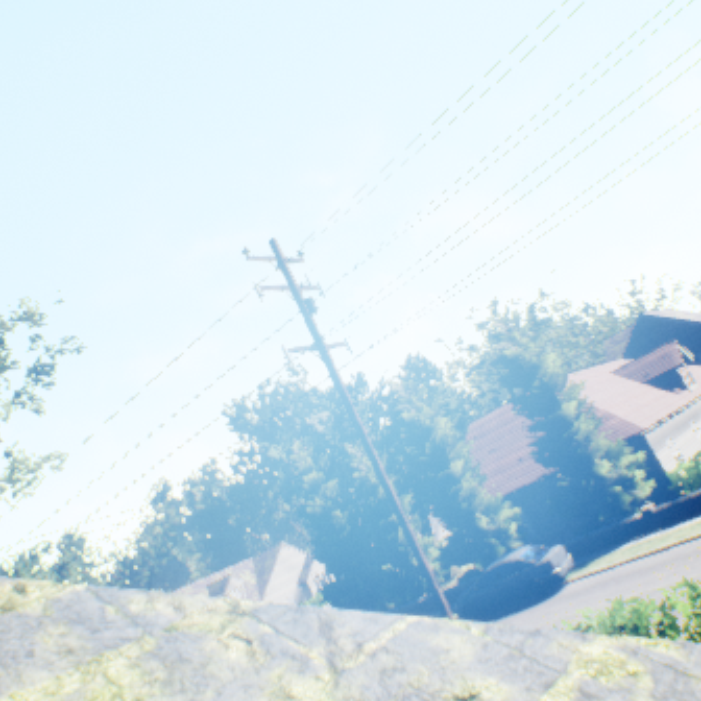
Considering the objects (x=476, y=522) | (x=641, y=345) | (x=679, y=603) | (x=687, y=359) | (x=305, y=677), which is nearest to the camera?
(x=305, y=677)

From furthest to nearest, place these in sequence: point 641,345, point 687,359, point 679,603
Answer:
point 641,345, point 687,359, point 679,603

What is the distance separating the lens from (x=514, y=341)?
1192 inches

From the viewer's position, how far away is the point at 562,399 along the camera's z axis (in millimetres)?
29576

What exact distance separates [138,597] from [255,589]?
235ft

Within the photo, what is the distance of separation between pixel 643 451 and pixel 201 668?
29.6 metres

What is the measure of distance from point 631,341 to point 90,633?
62962 mm

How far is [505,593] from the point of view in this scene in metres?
25.1

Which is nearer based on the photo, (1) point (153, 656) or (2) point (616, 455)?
(1) point (153, 656)

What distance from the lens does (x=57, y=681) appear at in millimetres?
1286

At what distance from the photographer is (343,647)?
4.82 ft

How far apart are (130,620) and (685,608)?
1159 cm

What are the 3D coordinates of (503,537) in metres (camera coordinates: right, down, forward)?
(7.07, 8.59, 31.13)

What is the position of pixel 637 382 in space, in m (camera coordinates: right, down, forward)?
(17.27, 1.94, 40.22)

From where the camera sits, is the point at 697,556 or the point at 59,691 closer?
the point at 59,691

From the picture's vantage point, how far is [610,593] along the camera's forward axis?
2025cm

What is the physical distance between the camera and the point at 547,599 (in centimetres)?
2357

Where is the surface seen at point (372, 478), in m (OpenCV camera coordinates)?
(1.16, 6.71, 35.32)

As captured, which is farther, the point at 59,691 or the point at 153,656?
the point at 153,656

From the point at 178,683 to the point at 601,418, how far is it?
3312 centimetres

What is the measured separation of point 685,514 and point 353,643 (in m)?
27.3

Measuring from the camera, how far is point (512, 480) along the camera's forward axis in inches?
1340

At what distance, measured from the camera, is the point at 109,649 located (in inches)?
54.7
